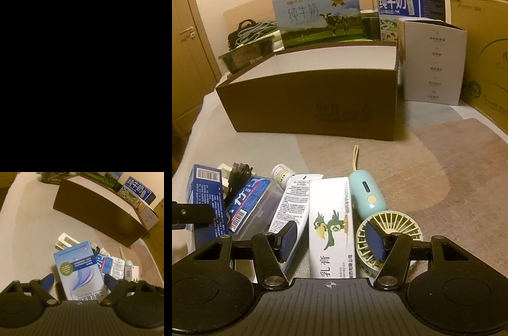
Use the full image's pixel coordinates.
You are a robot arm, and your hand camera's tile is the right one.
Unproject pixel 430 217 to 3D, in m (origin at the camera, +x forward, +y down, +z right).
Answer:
(0.203, 0.056, 0.106)

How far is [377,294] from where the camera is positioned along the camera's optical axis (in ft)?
0.163

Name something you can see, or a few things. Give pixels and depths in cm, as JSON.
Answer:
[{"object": "white tube", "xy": [292, 207], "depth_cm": 20.4}, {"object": "mint handheld fan", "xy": [372, 214], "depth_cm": 18.7}, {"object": "white parrot carton", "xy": [331, 227], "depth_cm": 16.1}, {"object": "floss-pick case", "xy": [248, 204], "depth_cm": 19.6}, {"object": "open brown cardboard box", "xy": [310, 103], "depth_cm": 29.0}, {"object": "small pill bottle", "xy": [282, 174], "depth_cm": 24.3}]

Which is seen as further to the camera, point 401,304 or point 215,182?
point 215,182

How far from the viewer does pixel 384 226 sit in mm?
170

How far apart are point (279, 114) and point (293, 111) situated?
0.108ft

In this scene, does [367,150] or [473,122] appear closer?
[367,150]

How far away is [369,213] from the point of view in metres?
0.189

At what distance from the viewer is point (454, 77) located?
32.5cm

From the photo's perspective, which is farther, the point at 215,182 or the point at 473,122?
the point at 473,122

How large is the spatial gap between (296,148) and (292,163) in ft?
0.126

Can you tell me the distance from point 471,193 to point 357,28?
60.7cm

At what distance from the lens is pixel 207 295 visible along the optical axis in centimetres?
3.8

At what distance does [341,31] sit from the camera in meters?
0.526

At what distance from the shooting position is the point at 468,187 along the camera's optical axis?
222mm

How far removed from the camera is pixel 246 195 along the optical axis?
208 mm

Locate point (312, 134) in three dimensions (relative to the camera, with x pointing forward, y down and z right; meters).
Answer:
(0.340, -0.060, -0.049)

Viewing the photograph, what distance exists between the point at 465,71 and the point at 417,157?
28.8 centimetres
